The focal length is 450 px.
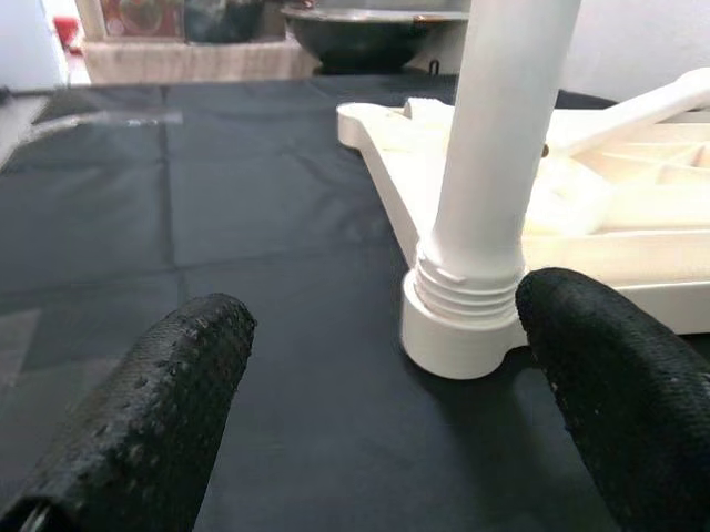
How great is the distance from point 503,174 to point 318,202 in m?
0.207

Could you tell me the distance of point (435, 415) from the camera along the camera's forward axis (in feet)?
0.604

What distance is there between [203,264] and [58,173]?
203mm

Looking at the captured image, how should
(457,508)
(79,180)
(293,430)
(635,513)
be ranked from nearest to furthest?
(635,513), (457,508), (293,430), (79,180)

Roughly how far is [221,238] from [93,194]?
128mm

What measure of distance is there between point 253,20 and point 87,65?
14.78 inches

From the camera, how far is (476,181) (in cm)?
16.1

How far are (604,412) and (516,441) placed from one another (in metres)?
0.112

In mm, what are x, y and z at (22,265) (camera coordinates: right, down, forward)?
(-198, 0, 261)

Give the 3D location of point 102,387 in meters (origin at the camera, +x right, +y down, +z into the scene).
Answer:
(-0.036, 0.017, 0.063)

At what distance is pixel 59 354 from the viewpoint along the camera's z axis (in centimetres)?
20.4

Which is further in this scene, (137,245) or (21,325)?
(137,245)

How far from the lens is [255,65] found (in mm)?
1054

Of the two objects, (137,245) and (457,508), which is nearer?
(457,508)

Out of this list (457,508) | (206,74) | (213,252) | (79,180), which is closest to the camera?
(457,508)

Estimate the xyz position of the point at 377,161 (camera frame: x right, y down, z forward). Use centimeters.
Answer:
(1.3, -8.2, 35.5)

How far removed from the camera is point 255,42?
1.061 meters

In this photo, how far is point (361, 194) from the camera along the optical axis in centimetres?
36.3

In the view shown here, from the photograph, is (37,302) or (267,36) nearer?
(37,302)

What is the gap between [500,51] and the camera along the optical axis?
5.46 inches

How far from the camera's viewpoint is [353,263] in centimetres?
27.8

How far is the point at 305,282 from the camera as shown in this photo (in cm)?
25.9

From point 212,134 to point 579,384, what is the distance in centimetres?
46.0
